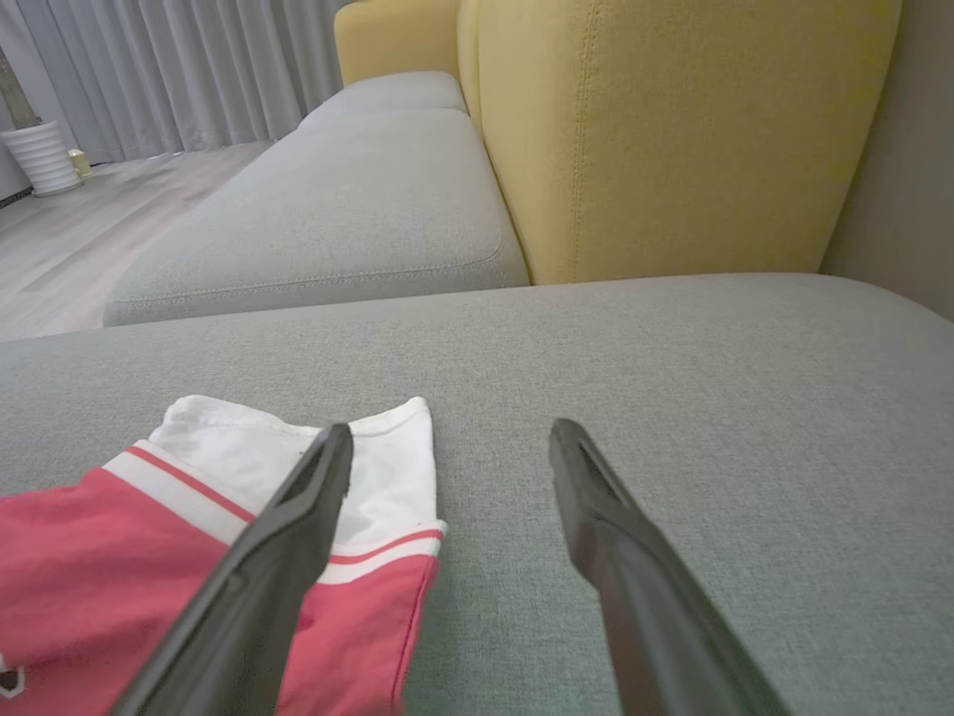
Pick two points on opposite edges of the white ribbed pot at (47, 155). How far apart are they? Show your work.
Actual size ≈ 27.2 cm
Endpoints: (21, 167), (66, 148)
Apparent size = √((66 - 21)² + (167 - 148)²) = 49 px
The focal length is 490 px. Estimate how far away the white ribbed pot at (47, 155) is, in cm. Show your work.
Distance = focal length × actual size / apparent size = 490 × 27.2 / 49 = 272.0 cm
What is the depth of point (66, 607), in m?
0.146
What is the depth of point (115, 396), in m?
0.340
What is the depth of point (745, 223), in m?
0.493
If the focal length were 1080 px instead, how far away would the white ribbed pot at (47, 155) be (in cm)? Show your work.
Distance = focal length × actual size / apparent size = 1080 × 27.2 / 49 = 599.5 cm
